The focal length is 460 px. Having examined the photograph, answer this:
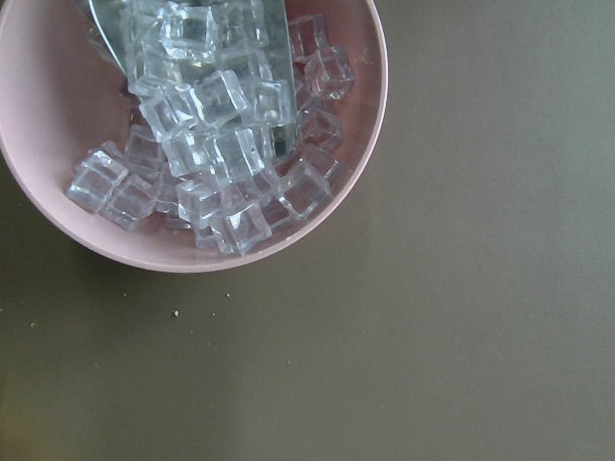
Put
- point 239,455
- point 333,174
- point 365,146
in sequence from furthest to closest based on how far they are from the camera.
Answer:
point 239,455, point 333,174, point 365,146

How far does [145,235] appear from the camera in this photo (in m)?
0.272

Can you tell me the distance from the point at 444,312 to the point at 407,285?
32 mm

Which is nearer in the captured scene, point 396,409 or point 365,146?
point 365,146

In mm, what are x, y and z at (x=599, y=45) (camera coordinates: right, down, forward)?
(212, -134, 335)

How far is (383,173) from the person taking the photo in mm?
328

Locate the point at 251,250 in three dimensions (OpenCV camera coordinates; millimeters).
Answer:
(-28, 10, 237)

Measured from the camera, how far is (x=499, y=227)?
12.89 inches

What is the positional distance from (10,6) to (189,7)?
9.0cm

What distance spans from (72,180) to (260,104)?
0.115 metres

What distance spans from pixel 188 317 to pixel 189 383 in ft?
0.146

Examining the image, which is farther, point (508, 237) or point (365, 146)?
point (508, 237)

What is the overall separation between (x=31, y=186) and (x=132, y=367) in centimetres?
14.7

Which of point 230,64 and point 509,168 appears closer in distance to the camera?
point 230,64

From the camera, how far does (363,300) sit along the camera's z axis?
1.061 feet

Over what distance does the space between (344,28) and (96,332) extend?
25.5 centimetres

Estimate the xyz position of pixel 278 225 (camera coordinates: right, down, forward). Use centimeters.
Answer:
(-1.6, -0.3, 25.7)

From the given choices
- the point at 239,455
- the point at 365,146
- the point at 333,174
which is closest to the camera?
the point at 365,146

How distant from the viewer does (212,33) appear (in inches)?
9.34

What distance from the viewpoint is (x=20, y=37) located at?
0.242 metres

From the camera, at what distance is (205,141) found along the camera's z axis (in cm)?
24.1

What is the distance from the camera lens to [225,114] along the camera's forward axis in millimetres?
237

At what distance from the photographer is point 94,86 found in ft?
0.968
